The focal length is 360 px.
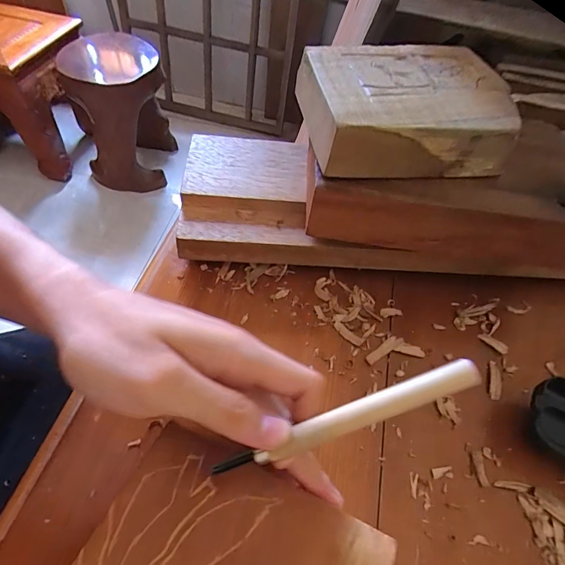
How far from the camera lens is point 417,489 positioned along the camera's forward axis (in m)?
0.22

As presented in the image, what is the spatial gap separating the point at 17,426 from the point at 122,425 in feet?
0.53

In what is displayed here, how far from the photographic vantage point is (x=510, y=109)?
0.24m

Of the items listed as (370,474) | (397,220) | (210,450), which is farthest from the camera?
(397,220)

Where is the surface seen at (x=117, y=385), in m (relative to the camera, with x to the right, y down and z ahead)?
(-0.067, 0.042, 0.146)

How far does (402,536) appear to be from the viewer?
20.6cm

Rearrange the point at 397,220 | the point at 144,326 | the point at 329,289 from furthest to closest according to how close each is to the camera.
the point at 329,289 → the point at 397,220 → the point at 144,326

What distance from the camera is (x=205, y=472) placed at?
0.18 meters

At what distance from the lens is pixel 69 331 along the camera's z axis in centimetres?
16.0

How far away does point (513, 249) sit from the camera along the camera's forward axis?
266mm

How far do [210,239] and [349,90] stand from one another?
5.63 inches

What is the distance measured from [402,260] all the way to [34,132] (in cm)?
135.4

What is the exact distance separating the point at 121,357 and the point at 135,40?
4.802ft

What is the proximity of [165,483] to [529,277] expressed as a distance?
0.33 metres

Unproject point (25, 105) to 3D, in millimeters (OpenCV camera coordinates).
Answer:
(-794, -545, 1128)

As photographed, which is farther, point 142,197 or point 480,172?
point 142,197

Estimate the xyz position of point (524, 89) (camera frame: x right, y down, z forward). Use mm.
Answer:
(500, -398, 753)

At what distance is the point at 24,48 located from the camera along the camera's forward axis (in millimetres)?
1150

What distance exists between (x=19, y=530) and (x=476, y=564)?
0.834 feet

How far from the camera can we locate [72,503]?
0.20m

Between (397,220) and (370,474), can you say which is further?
(397,220)

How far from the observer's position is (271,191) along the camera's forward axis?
12.01 inches

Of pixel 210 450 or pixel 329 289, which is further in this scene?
pixel 329 289
